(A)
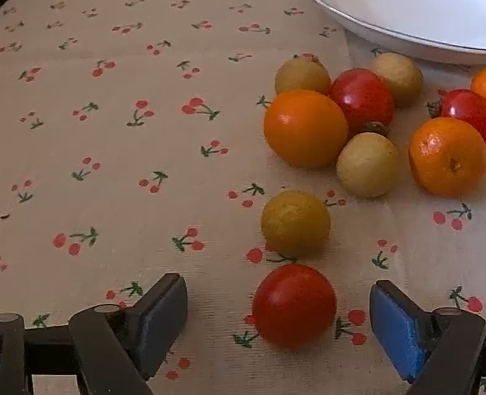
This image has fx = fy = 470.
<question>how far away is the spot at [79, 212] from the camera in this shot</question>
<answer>Roughly 0.192 meters.</answer>
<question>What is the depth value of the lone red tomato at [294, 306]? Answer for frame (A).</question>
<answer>Roughly 0.145 meters.</answer>
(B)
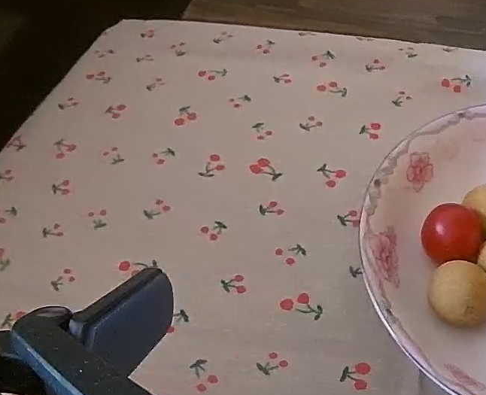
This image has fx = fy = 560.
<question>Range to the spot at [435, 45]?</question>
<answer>Roughly 0.360 meters.</answer>
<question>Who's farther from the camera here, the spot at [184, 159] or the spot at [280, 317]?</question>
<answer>The spot at [184, 159].</answer>
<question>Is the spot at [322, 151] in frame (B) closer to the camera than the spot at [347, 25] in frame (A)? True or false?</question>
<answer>False.</answer>
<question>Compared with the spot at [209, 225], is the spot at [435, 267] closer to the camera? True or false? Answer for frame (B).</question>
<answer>True.</answer>
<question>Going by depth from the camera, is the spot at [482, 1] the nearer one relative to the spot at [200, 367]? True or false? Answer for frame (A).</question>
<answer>False.</answer>
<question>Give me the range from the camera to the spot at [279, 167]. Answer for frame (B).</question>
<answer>Roughly 0.307 meters.</answer>
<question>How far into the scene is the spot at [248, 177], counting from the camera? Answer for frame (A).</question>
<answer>Roughly 0.203 meters.</answer>
